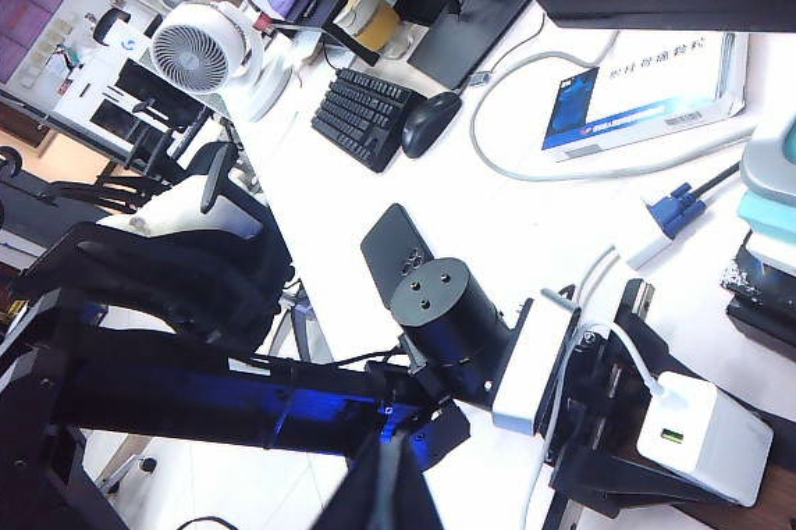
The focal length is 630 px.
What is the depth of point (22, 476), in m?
0.343
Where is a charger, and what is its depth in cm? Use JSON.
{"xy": [697, 430], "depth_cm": 30.8}
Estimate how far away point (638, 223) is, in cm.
51.7
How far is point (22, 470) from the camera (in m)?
0.341
